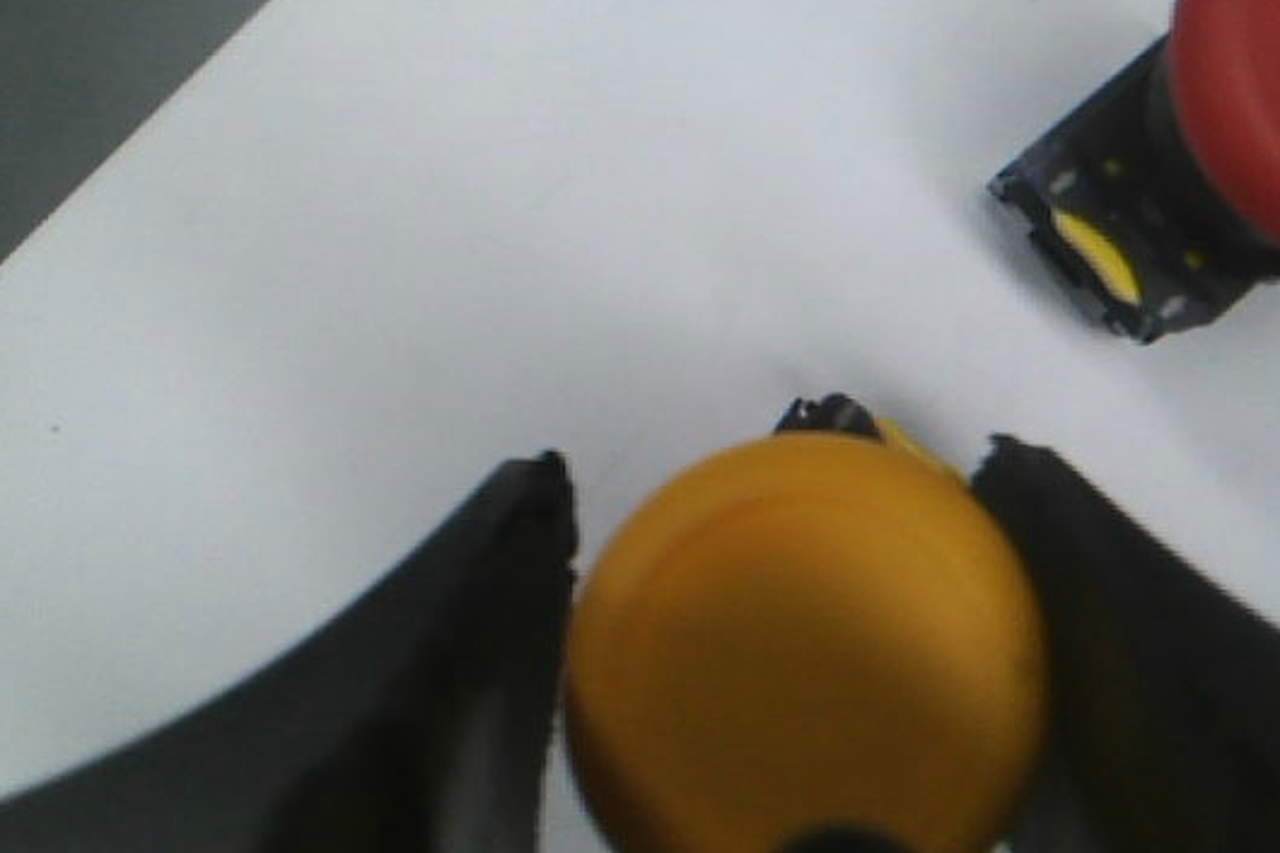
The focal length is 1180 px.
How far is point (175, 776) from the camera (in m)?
0.067
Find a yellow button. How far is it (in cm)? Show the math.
Position in the image: (807, 627)
Edge pixels: (568, 662), (1042, 662)
Size in the image = 1042 - 568 = 474 px
Physical size: about 3.8 cm
Depth = focal length * physical size / size in the image = 1180 * 3.8 / 474 = 9.5 cm
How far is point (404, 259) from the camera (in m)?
0.170
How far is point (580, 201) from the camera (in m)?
0.171
